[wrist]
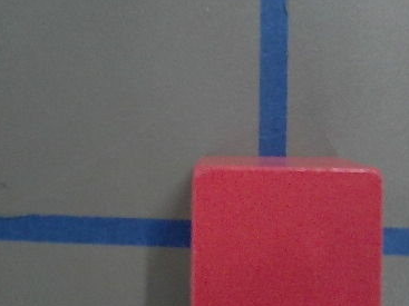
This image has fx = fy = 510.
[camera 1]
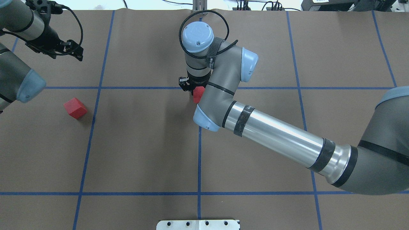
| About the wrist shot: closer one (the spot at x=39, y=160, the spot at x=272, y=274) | The spot at x=272, y=274. |
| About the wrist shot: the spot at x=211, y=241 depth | 14.1 cm. |
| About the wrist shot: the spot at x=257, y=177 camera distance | 13.9 cm. |
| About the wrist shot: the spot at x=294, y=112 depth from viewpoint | 18.5 cm. |
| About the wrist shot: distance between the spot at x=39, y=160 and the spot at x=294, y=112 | 9.5 cm. |
